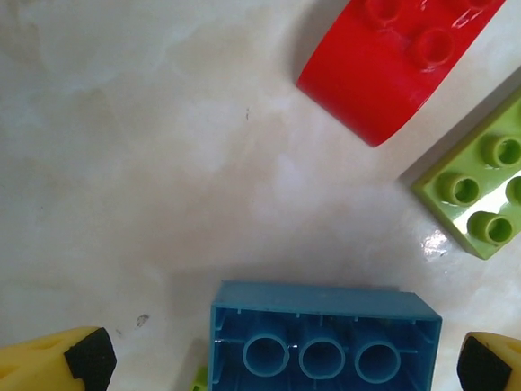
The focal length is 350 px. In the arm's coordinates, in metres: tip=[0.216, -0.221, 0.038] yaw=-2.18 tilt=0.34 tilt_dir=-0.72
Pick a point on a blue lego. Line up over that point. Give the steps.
Blue lego: pixel (294, 346)
Spot straight below the gripper: (283, 333)
Error right in the image ≈ 0.004 m
Error up in the image ≈ -0.006 m
Image right, in the arm's axes = (cos(yaw), sin(yaw)) = (cos(-2.18), sin(-2.18)) = (-0.572, -0.820)
Image up, in the arm's axes = (-sin(yaw), cos(yaw)) = (0.820, -0.572)
Move = error right × image right + error up × image up = 0.004 × (-0.572, -0.820) + (-0.006) × (0.820, -0.572) = (-0.007, 0.000) m
Goal = tip + move = (0.216, -0.221) + (-0.007, 0.000) = (0.209, -0.221) m
Distance to move = √((-0.007)² + 0.000²) = 0.007 m
Lined up to begin with (within 0.02 m)? 0.007 < 0.02, so yes
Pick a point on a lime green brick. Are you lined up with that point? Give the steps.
Lime green brick: pixel (509, 170)
Spot straight below the gripper: (283, 333)
Error right in the image ≈ 0.068 m
Error up in the image ≈ 0.047 m
Image right, in the arm's axes = (cos(yaw), sin(yaw)) = (cos(-2.18), sin(-2.18)) = (-0.572, -0.820)
Image up, in the arm's axes = (-sin(yaw), cos(yaw)) = (0.820, -0.572)
Move = error right × image right + error up × image up = 0.068 × (-0.572, -0.820) + 0.047 × (0.820, -0.572) = (0.000, -0.083) m
Goal = tip + move = (0.216, -0.221) + (0.000, -0.083) = (0.216, -0.304) m
Distance to move = √(0.000² + (-0.083)²) = 0.083 m
Lined up (within 0.02 m)? 0.083 ≥ 0.02, so no
